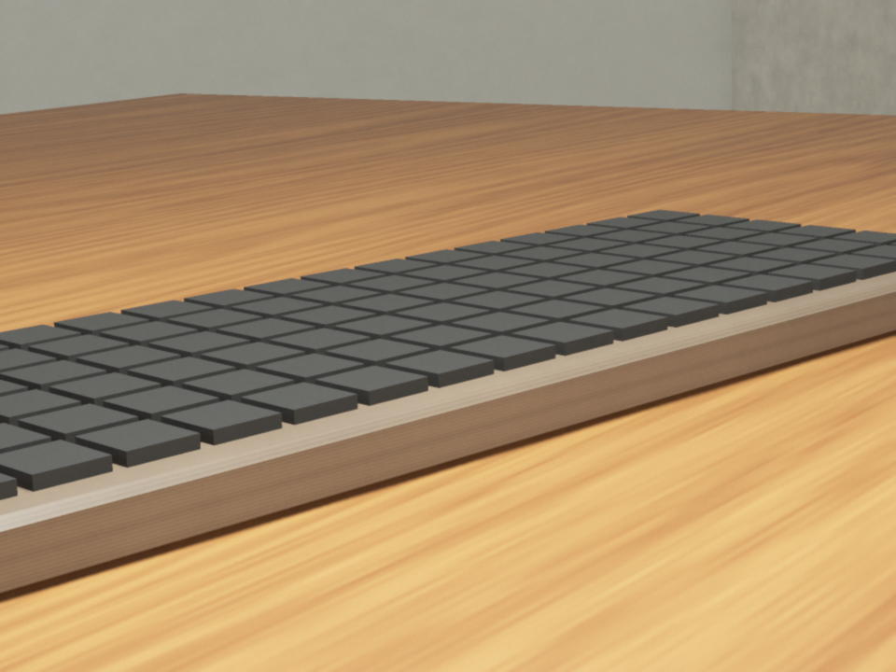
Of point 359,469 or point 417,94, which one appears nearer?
point 359,469

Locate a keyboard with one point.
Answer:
[397,373]

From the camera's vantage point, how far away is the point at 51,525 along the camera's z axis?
1.011ft

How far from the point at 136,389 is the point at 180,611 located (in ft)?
0.284

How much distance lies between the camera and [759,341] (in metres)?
0.440

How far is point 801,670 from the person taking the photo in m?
0.266

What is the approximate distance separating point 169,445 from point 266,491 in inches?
0.76

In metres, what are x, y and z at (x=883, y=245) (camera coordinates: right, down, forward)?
(0.120, -0.025, 0.517)

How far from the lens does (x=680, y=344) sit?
0.420m

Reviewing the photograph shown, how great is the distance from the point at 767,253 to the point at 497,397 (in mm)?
156

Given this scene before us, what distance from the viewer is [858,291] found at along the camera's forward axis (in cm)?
47.0

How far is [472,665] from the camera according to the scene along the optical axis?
0.892ft

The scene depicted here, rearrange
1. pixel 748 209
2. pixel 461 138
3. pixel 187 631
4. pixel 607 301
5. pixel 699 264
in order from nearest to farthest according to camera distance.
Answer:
pixel 187 631, pixel 607 301, pixel 699 264, pixel 748 209, pixel 461 138

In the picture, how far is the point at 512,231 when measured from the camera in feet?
2.217

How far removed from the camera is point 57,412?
358 millimetres

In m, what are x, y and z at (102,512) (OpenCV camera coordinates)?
(-0.058, 0.030, 0.315)

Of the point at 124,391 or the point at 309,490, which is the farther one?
the point at 124,391

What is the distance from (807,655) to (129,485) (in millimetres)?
118
